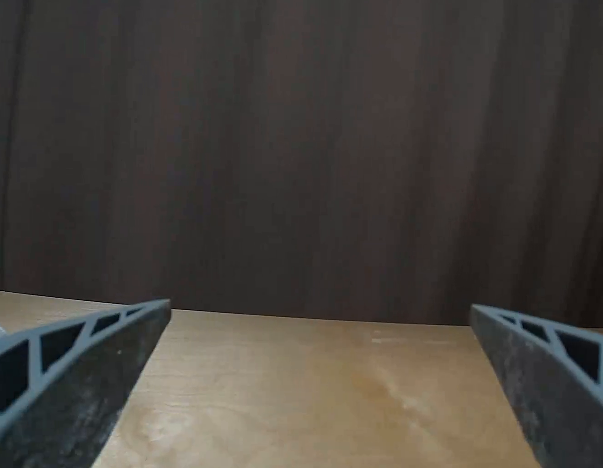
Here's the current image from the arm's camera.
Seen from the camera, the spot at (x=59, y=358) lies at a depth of 8.3 centimetres.
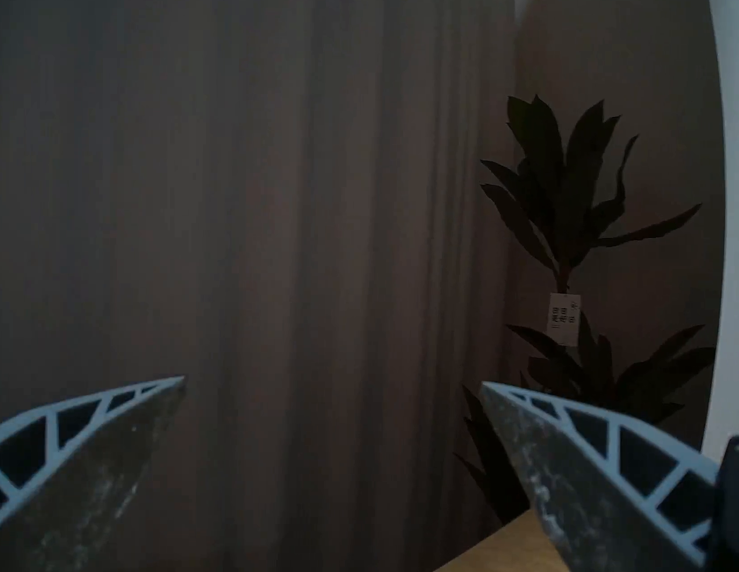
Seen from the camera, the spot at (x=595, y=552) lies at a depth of 7.3 centimetres.
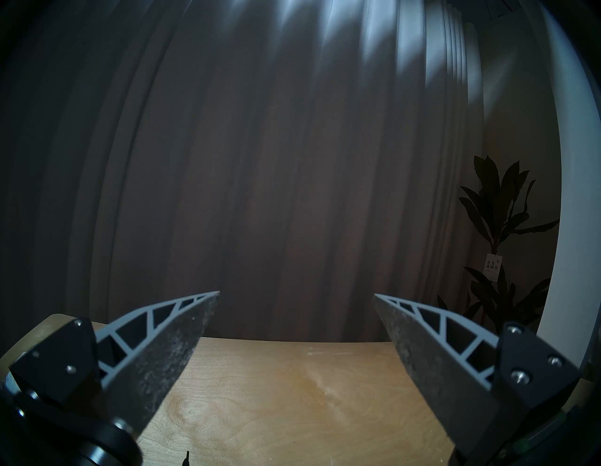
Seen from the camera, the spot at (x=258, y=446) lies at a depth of 21.4 centimetres.
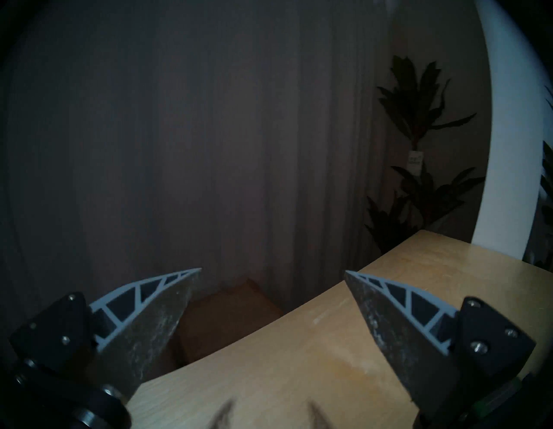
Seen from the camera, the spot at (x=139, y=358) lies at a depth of 6.4 centimetres.
